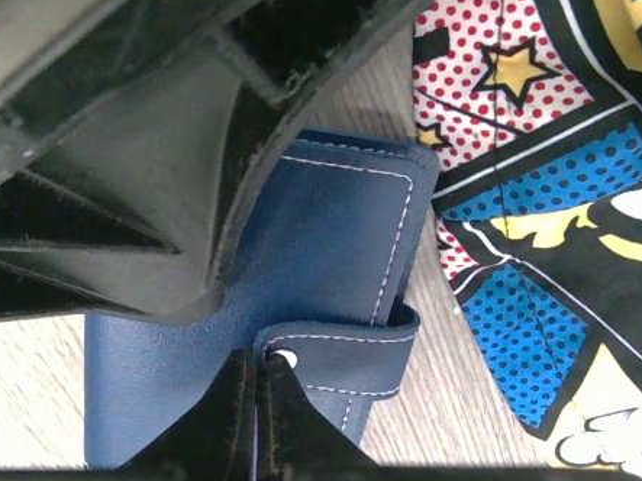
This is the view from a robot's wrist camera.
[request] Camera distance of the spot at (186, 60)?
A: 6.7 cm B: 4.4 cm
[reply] A
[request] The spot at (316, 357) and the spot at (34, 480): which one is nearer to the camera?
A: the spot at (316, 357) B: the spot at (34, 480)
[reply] B
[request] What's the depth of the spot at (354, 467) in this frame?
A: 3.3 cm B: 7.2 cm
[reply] A
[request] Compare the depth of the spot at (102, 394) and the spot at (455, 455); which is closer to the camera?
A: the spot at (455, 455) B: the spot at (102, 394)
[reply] B
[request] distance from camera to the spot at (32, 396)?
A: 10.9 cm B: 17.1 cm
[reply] B
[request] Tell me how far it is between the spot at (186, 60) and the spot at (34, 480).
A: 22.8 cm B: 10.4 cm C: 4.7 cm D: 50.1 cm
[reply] C
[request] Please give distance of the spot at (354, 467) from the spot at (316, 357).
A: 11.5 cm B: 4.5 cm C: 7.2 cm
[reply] A
